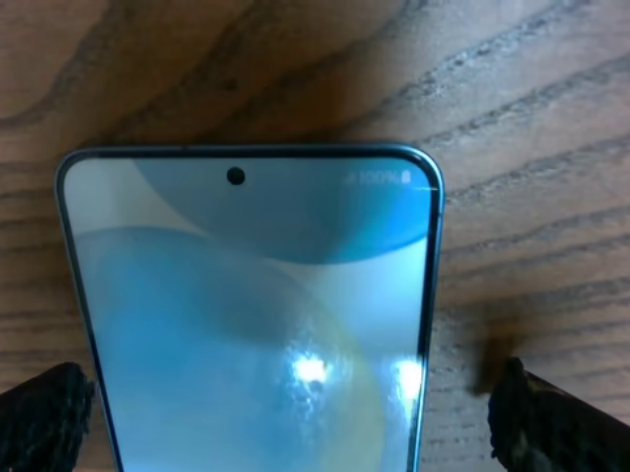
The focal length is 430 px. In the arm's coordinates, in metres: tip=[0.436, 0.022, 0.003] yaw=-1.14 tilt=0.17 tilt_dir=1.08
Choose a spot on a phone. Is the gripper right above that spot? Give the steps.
Phone: pixel (256, 315)
Spot straight below the gripper: (293, 379)
Gap right in the picture: about -0.008 m
Gap up in the picture: about 0.016 m
Picture right, in the arm's axes = (cos(yaw), sin(yaw)) = (cos(-1.14), sin(-1.14)) = (0.418, -0.909)
Picture up, in the arm's axes = (-sin(yaw), cos(yaw)) = (0.909, 0.418)
Move = gap right * picture right + gap up * picture up = -0.008 * (0.418, -0.909) + 0.016 * (0.909, 0.418) = (0.011, 0.014) m
Goal = tip + move = (0.436, 0.022) + (0.011, 0.014) = (0.447, 0.036) m
Length of the move = sqrt(0.011^2 + 0.014^2) = 0.018 m
Lined up (within 0.02 m)? 0.018 < 0.02, so yes
